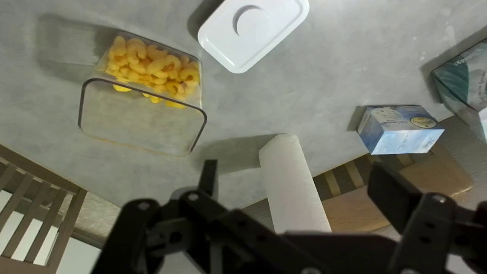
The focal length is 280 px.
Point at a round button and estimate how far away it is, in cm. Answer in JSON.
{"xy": [252, 20], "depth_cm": 42.4}
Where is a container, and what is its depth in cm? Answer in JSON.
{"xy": [147, 117], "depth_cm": 55.4}
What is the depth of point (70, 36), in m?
0.440
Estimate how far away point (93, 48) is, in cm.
45.6
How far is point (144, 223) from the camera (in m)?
0.097
